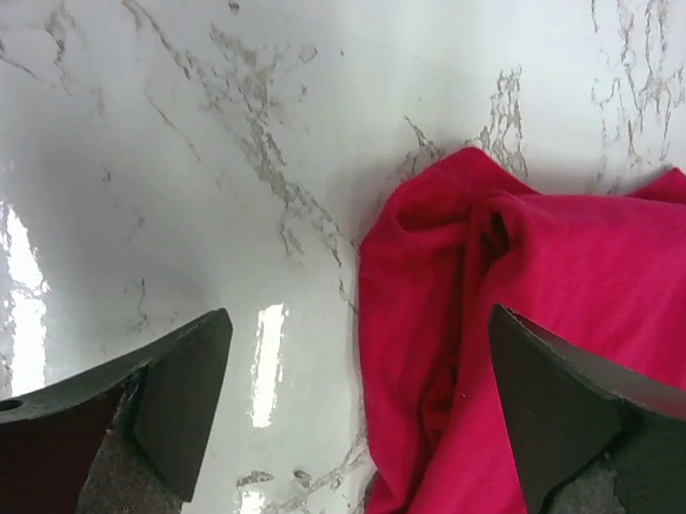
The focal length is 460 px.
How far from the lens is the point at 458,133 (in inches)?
7.11

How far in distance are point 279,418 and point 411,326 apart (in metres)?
0.06

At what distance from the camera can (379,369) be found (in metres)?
0.19

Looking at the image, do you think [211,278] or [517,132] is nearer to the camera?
[211,278]

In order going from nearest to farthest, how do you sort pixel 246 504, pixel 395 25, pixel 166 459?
1. pixel 166 459
2. pixel 395 25
3. pixel 246 504

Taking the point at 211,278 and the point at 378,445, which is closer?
the point at 211,278

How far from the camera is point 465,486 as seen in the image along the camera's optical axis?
0.627 feet

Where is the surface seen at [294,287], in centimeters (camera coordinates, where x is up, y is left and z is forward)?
(-1.1, 1.7, 16.9)

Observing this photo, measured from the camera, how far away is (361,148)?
0.17 metres

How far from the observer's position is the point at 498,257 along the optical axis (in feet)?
0.57

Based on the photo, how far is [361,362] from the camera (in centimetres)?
18.9

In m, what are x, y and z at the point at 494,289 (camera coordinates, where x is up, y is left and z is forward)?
(-0.012, -0.055, 0.166)

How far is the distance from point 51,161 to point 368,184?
99mm

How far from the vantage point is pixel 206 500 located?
177 mm

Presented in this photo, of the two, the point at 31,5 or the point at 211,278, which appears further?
the point at 211,278

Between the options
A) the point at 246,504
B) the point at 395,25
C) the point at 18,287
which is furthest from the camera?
the point at 246,504

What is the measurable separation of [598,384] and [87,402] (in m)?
0.09

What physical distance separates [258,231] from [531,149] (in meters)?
0.12

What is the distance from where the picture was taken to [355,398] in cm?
19.4

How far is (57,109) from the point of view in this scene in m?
0.13

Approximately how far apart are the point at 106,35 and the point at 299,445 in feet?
0.52

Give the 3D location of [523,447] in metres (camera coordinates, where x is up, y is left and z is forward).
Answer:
(-0.050, -0.047, 0.117)

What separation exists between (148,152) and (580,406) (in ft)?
0.43
